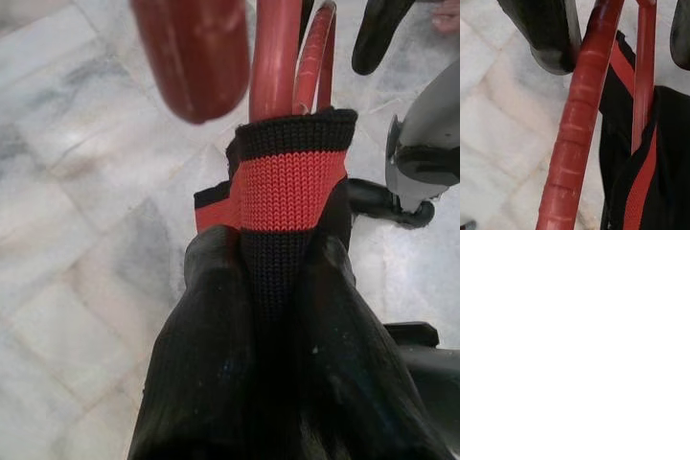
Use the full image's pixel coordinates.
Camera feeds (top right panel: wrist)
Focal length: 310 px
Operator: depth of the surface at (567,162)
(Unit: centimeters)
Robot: 7.5
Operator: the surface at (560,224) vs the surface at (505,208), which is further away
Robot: surface at (505,208)
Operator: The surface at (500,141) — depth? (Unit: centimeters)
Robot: 81.3
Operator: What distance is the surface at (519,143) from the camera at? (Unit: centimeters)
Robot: 80.1
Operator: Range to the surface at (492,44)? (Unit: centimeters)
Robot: 75.2
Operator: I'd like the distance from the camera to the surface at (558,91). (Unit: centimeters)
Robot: 73.9
